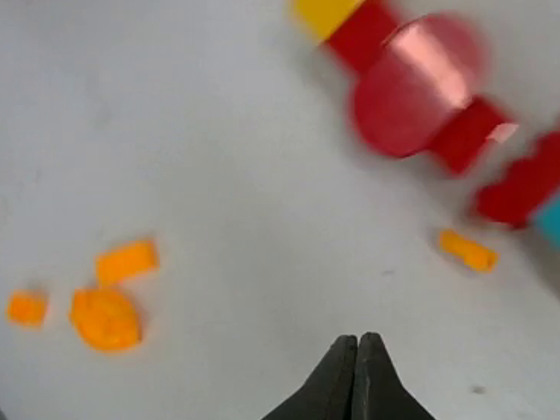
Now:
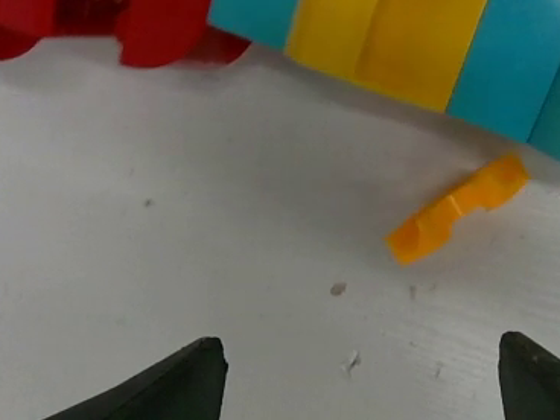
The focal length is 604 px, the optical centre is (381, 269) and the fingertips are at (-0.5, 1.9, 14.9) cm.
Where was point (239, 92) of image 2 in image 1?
[497, 243]
